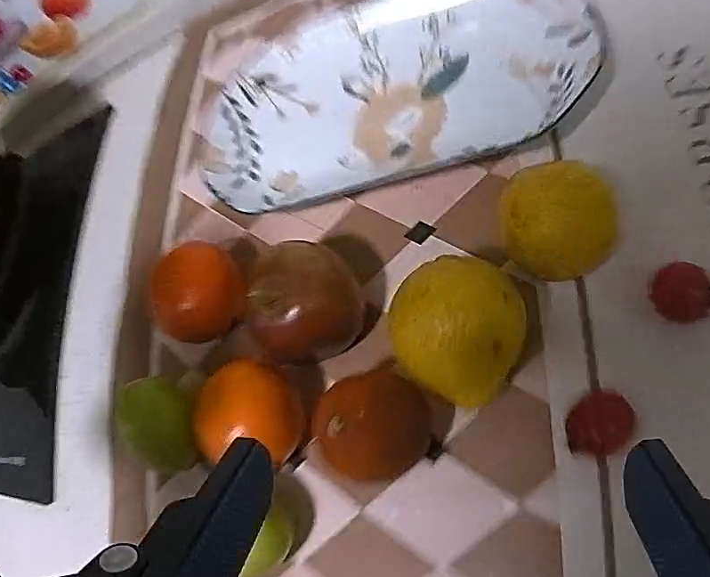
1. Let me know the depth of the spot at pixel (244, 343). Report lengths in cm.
Around 33.5 centimeters.
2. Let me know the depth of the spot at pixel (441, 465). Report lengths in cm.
Around 25.5 centimeters.
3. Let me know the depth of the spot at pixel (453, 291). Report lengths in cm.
Around 22.9 centimeters.
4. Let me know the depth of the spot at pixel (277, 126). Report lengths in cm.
Around 37.6 centimeters.
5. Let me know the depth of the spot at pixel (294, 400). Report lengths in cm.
Around 28.1 centimeters.
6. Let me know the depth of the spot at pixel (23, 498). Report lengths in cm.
Around 40.5 centimeters.
